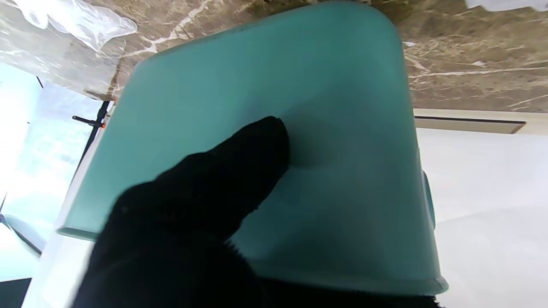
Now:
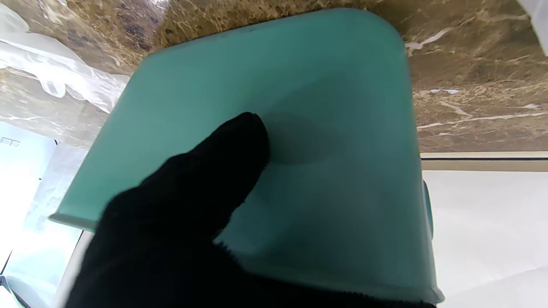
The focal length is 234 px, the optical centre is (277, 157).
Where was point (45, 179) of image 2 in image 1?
[34, 123]
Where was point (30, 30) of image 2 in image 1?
out of view
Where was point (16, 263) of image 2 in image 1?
[13, 204]
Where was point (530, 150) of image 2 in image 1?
[483, 110]
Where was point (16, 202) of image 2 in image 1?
[5, 144]
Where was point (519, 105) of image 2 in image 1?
[468, 62]
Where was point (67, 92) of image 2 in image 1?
[50, 23]
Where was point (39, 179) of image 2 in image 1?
[28, 123]
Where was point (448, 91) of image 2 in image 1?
[406, 44]
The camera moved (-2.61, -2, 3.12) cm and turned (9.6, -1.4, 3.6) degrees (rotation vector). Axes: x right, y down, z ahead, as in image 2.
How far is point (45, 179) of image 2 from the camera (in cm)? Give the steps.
Same point in image 1: (34, 123)
Lens distortion: small
With the camera's turn undone = (34, 123) rotated by (-9.6, 1.4, -3.6) degrees = (46, 177)
Disparity in y = 177 - 179 = -2 px, too small to triangulate
Estimated depth ≈ 243.6 cm
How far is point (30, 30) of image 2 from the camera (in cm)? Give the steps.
Same point in image 1: out of view, so can't triangulate
Estimated depth ≈ 21.7 cm
